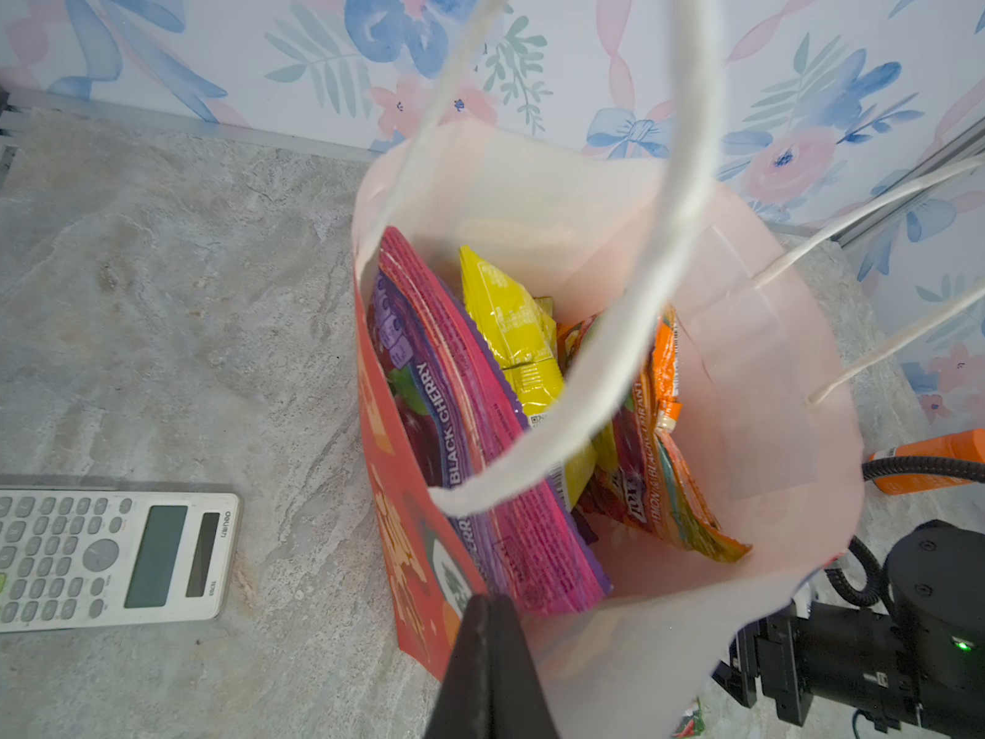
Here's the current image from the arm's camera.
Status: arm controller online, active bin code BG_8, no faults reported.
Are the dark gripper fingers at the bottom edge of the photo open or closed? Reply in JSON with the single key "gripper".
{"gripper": "closed"}
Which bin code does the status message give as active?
The active bin code is BG_8.
What three-part shift, in the hand's frame, reaches the purple packet at [476, 447] (cm)?
Approximately 0.4 centimeters to the left, 1.1 centimeters up and 4.6 centimeters forward.
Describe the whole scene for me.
An open paper bag with white handles stands on a grey, stone-patterned surface, holding several colourful snack or candy packets. A white calculator lies to the left, and a black robotic arm part and an orange object are on the right. Behind the bag is a white panel printed with pastel flowers and bows.
How far forward along the gripper's axis does the orange packet at [661, 460] sit relative to the gripper's fingertips (cm)?
Still 9.1 centimeters.
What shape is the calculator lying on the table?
The calculator is a flat rectangle with rounded corners.
